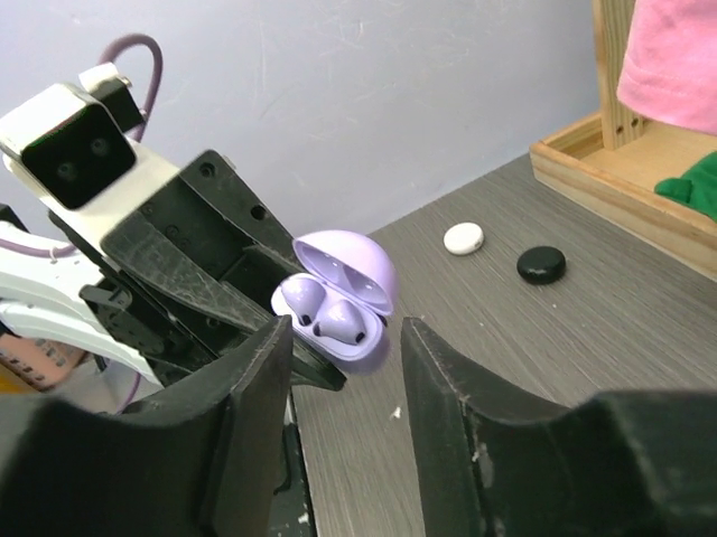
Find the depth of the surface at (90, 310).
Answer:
34.9 centimetres
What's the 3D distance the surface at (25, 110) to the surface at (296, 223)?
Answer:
53.5 centimetres
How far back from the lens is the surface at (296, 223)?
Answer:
71.3 centimetres
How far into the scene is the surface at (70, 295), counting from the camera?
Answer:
35.4 centimetres
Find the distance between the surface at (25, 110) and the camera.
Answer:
18.1 centimetres
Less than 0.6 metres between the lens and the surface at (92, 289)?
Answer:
yes
